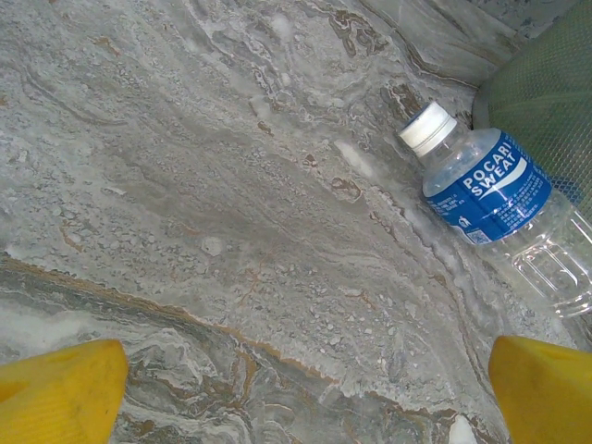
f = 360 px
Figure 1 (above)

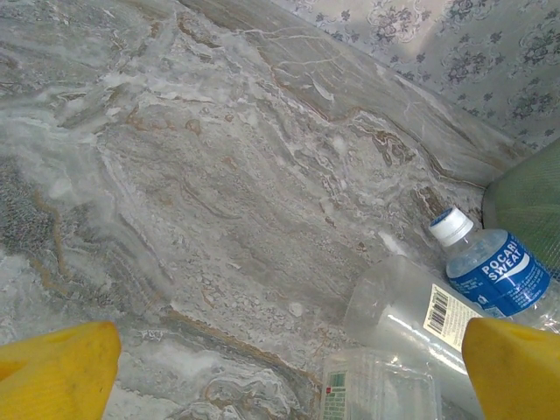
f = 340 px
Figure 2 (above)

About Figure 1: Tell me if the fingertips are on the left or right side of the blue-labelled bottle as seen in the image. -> Left
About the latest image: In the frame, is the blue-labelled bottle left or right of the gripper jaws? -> Right
